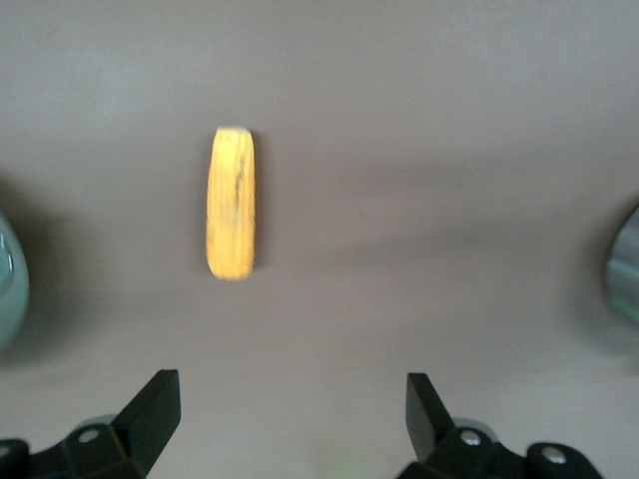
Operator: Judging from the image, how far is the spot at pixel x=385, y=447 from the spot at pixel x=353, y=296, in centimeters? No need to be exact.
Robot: Around 25cm.
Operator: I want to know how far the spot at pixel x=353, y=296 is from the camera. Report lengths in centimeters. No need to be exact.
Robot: Around 47cm.
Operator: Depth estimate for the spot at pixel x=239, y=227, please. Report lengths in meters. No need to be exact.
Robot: Around 0.39m.
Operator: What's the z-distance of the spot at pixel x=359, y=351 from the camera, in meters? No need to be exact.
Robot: Around 0.50m.
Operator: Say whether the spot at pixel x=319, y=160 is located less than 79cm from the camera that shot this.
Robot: Yes.
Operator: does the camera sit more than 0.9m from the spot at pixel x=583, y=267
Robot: No.
